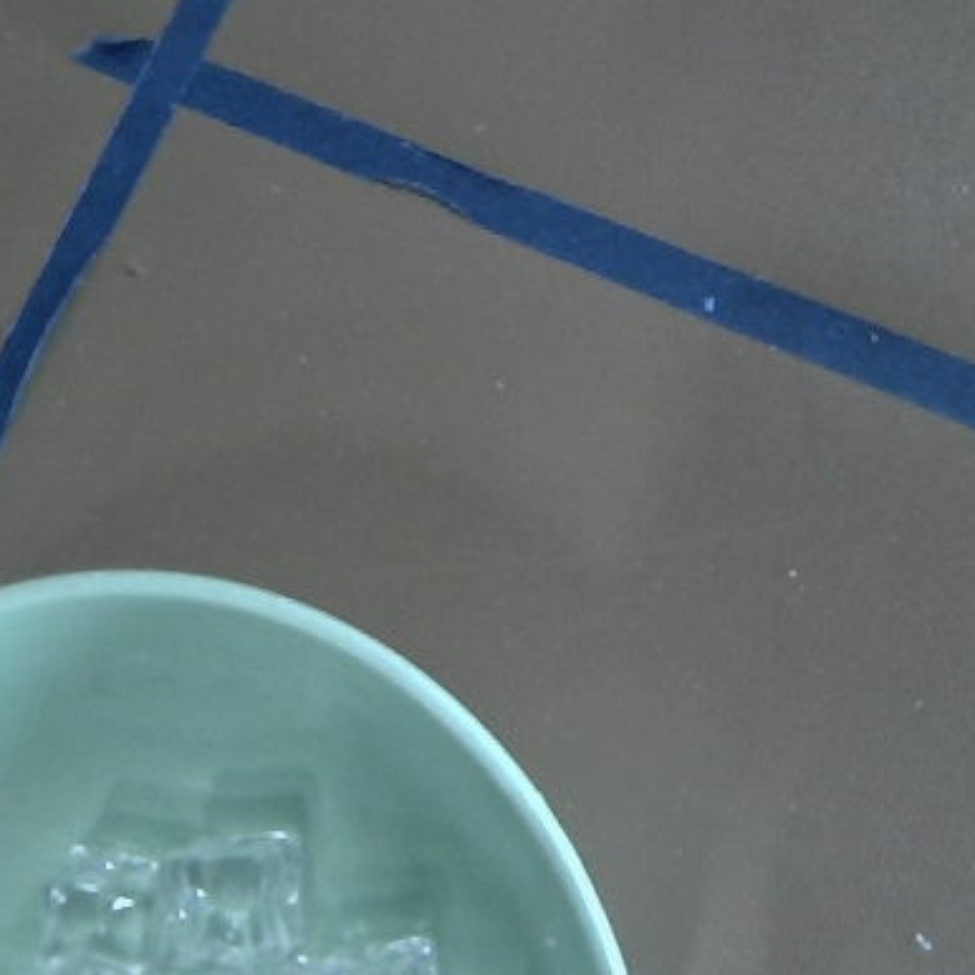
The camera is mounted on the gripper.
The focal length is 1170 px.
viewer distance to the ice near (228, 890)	18.9 centimeters
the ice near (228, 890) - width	2.3 centimeters
